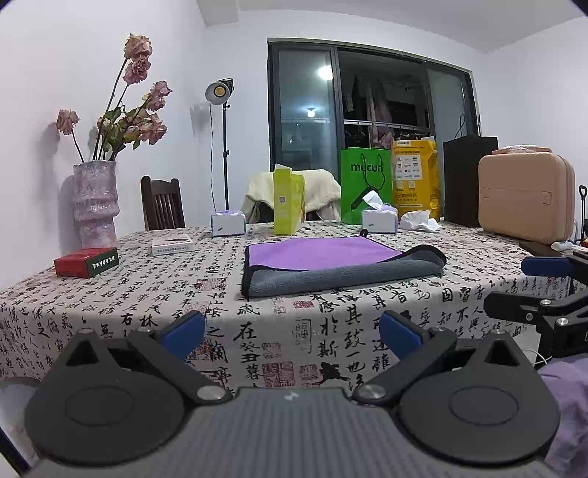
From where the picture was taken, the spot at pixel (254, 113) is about 214 cm away.
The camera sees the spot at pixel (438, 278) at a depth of 35 cm.
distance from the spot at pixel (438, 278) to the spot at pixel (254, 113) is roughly 221 cm
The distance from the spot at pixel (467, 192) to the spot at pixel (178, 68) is 174 cm.
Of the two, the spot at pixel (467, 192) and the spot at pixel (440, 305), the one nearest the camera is the spot at pixel (440, 305).
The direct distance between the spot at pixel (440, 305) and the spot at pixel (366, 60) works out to 302 cm.
